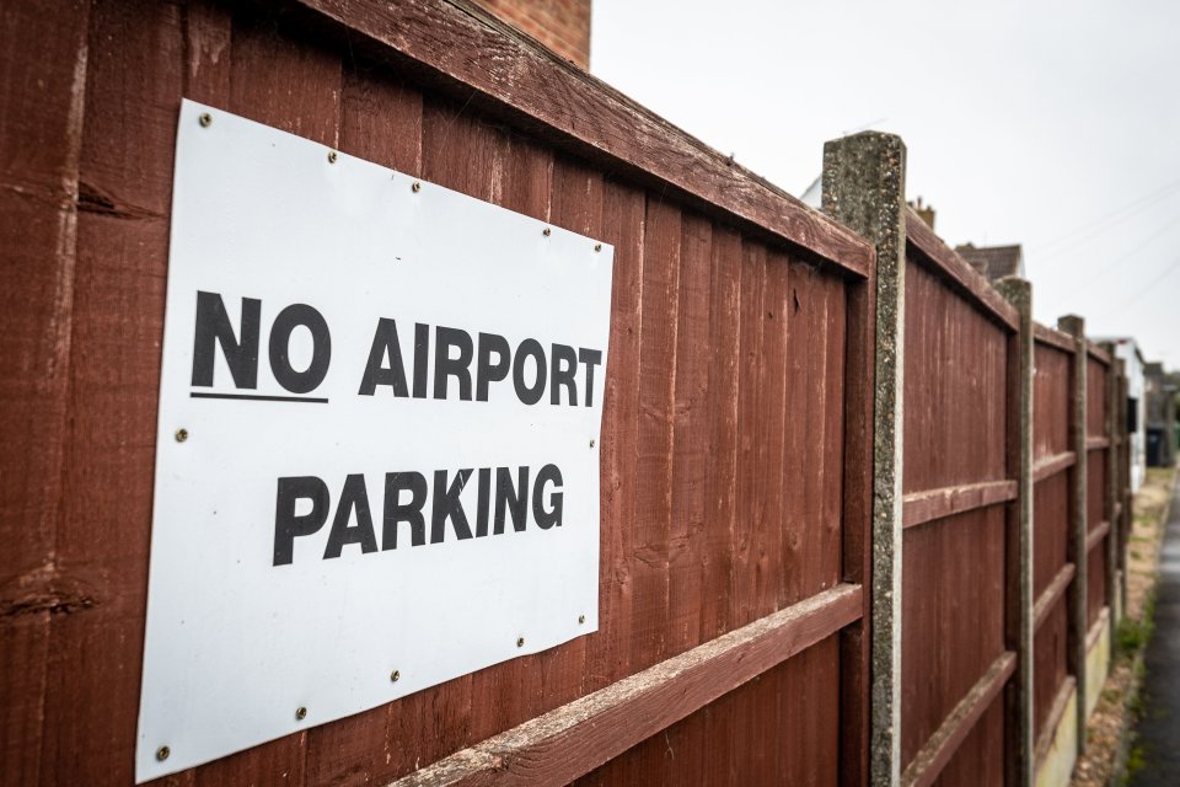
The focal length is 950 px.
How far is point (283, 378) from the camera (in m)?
1.352
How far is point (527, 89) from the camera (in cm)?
152.1
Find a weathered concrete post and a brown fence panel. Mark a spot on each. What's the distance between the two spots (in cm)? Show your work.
Weathered concrete post: pixel (1079, 525), depth: about 448.3 cm
Brown fence panel: pixel (1051, 529), depth: about 407.6 cm
Difference across the image: about 33.3 cm
Depth difference = 448.3 - 407.6 = 40.7 cm
Straight-line distance = sqrt(difference across the image^2 + depth difference^2) = sqrt(33.3^2 + 40.7^2) = 52.6 cm
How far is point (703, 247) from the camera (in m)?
1.789
